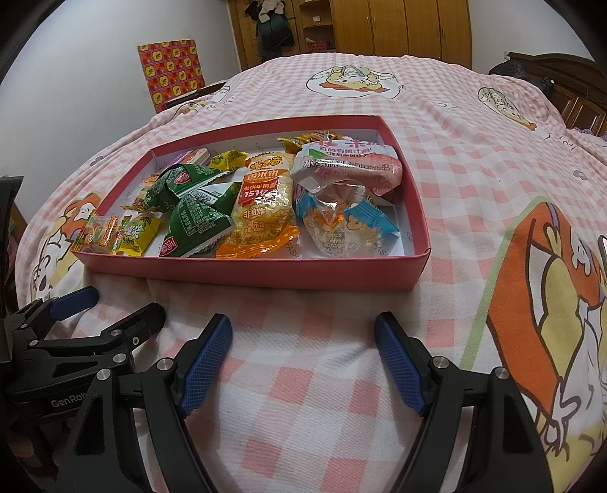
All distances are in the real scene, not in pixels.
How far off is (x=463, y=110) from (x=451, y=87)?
0.797 ft

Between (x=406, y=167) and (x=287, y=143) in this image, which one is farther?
(x=287, y=143)

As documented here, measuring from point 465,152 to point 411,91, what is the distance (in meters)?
0.327

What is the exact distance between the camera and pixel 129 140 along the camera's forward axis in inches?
17.82

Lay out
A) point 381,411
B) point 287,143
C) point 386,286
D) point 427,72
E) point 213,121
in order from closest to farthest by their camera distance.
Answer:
point 381,411 → point 386,286 → point 287,143 → point 213,121 → point 427,72

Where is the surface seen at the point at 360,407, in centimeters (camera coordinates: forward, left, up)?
(8.2, -2.4, -6.5)

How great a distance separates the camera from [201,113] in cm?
48.5

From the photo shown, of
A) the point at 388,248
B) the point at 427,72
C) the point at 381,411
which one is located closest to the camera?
the point at 381,411

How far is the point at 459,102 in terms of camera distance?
416 mm

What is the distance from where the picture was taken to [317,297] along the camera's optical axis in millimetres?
119

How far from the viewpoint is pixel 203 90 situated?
1.572 meters

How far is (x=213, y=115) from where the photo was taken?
0.416 meters

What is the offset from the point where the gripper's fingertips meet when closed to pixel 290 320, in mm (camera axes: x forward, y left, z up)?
(-17, 8, 4)

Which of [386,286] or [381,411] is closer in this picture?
[381,411]

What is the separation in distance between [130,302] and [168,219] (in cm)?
7.8

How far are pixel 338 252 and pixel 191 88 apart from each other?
2.691m

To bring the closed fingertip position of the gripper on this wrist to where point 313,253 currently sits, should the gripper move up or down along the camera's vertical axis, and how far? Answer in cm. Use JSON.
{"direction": "up", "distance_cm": 3.7}

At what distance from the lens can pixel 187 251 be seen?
0.130 meters

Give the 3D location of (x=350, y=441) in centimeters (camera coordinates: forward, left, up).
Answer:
(7.2, -1.9, -7.7)

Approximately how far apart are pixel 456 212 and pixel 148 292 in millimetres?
226

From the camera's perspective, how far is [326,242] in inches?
5.03

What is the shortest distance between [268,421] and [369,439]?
0.044 meters

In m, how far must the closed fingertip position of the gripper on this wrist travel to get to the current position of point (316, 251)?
0.039

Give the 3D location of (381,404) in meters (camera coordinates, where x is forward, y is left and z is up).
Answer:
(0.082, -0.033, -0.064)

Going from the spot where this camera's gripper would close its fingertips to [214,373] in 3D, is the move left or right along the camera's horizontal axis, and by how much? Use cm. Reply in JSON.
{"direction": "left", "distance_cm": 4.0}

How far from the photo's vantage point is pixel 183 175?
0.150m

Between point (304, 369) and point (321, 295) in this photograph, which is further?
point (321, 295)
